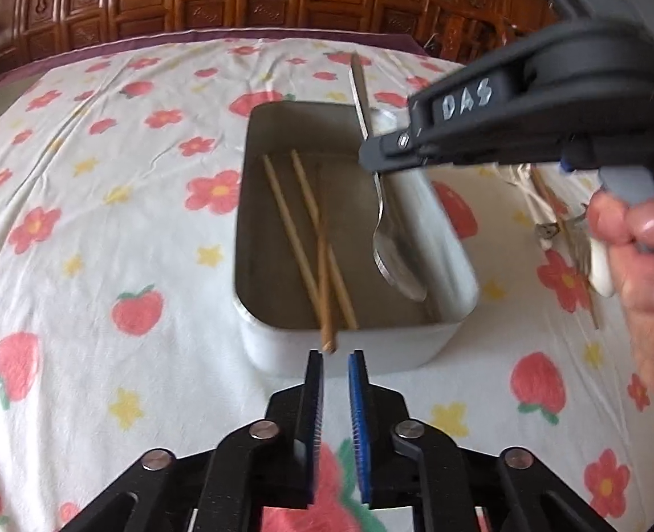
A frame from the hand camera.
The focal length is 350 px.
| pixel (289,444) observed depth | 7.8 cm |
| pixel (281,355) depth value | 15.8 cm |
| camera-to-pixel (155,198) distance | 25.5 cm |
